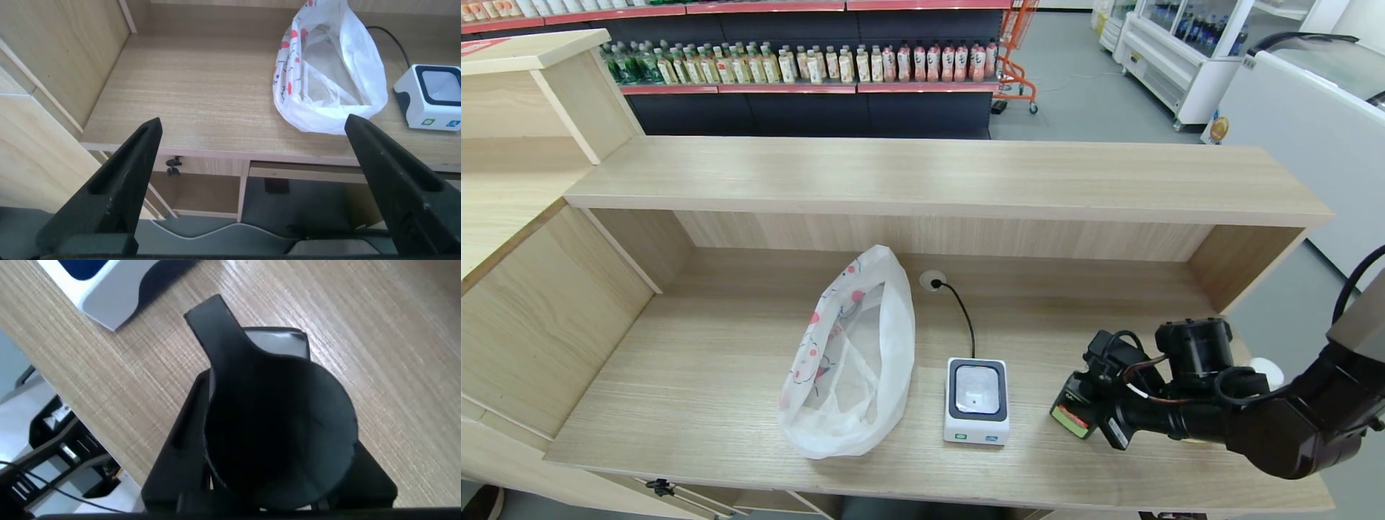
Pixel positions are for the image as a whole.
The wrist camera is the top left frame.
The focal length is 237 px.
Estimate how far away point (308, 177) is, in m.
0.53
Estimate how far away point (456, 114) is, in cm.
41.6
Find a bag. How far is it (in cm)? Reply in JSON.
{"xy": [328, 68], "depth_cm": 52.2}
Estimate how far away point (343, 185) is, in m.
1.13
